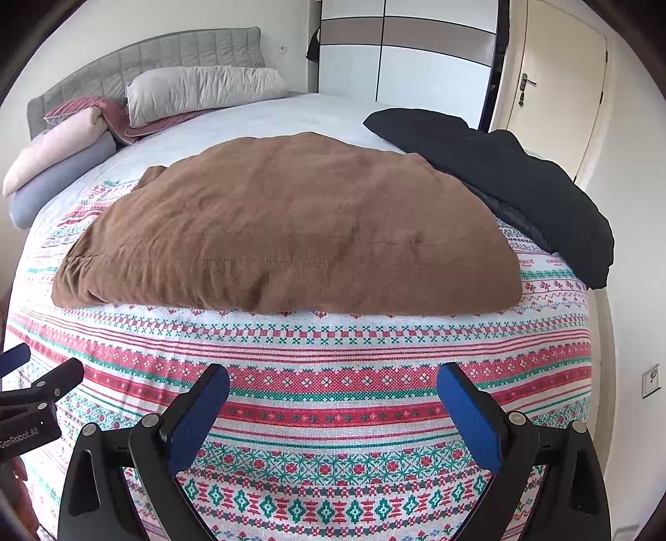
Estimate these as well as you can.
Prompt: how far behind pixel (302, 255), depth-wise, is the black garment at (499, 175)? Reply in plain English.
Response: Looks like 176 mm.

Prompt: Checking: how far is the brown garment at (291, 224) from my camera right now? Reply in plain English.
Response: Somewhere near 203 mm.

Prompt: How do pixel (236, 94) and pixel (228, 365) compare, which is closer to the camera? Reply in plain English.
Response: Pixel (228, 365), it seems.

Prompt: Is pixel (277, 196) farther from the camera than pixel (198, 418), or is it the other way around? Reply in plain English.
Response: Pixel (277, 196), I'd say.

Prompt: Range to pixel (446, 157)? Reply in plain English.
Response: 411 mm from the camera.

